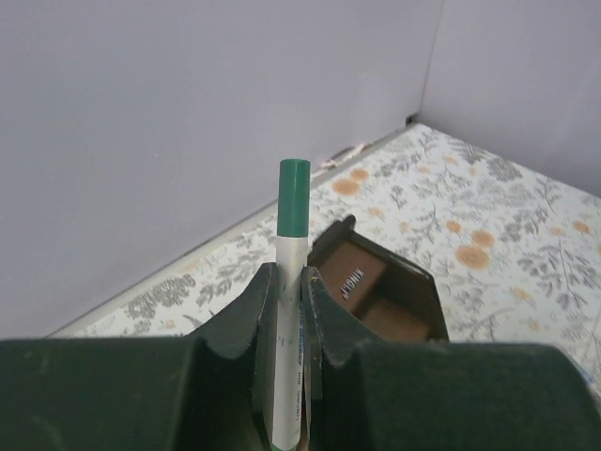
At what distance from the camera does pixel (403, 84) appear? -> About 26.0 inches from the camera.
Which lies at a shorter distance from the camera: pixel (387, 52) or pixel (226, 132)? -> Pixel (226, 132) is nearer.
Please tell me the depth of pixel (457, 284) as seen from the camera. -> Close to 16.9 inches.
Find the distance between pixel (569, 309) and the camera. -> It's roughly 15.8 inches from the lens.
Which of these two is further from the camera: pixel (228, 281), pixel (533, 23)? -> Looks like pixel (533, 23).
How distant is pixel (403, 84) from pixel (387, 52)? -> Roughly 3.6 inches in a straight line.
